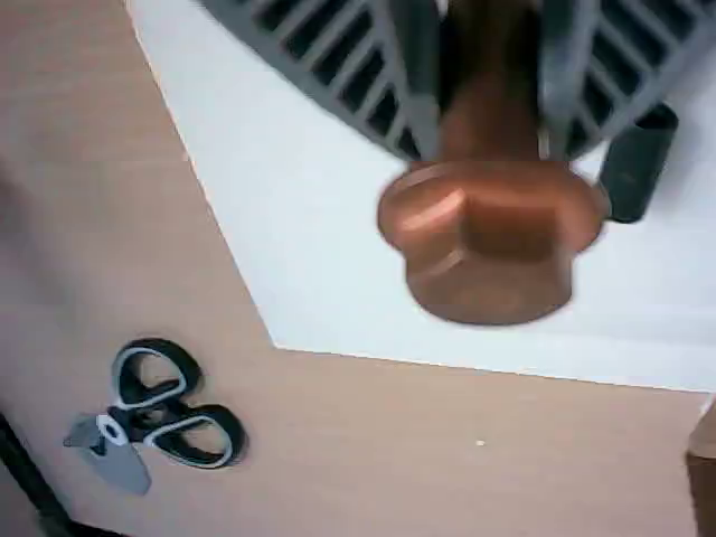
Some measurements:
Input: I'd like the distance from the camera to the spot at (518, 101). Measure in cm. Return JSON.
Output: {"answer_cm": 9.1}
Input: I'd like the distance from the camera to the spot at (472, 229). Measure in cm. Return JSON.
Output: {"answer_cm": 8.3}
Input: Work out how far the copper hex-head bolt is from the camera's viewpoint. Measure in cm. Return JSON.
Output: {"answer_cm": 8.3}
